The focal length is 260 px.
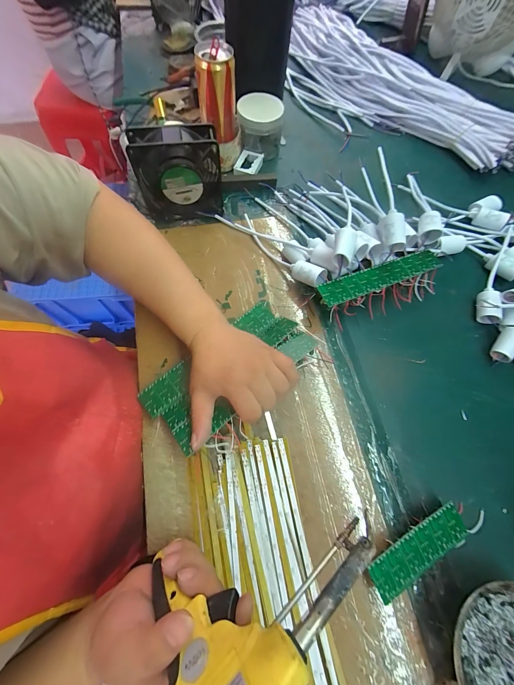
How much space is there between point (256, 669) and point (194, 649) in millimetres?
48

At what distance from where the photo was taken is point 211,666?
0.556 ft

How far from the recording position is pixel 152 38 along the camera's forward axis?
608 millimetres

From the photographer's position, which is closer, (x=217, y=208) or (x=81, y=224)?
(x=81, y=224)

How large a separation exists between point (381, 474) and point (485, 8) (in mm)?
870

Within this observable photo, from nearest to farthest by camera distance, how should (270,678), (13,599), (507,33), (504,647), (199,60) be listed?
(270,678) → (13,599) → (504,647) → (199,60) → (507,33)

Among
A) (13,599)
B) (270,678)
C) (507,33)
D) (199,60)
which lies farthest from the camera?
(507,33)

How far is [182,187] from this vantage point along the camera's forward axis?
1.270ft

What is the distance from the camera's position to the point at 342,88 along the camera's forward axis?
564 millimetres

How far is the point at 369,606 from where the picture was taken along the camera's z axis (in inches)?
10.41

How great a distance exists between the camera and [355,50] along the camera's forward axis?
1.811 feet

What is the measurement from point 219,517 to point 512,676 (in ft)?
1.026

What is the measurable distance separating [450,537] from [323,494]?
0.137 m

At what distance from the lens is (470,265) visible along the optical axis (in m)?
0.418

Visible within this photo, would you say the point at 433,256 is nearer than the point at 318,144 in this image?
Yes

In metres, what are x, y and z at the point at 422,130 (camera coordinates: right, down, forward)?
(0.337, -0.431, 0.524)

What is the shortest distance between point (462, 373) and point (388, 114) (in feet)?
1.803

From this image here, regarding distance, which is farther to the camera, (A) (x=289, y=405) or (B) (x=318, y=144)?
(B) (x=318, y=144)

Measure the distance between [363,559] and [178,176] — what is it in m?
0.483

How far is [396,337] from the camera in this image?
14.92 inches

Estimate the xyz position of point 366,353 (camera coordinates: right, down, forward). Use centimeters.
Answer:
(15.7, 1.6, 37.1)

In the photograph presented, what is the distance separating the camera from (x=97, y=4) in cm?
77.5

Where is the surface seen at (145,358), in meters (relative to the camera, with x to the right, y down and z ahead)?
(-0.151, 0.022, 0.350)
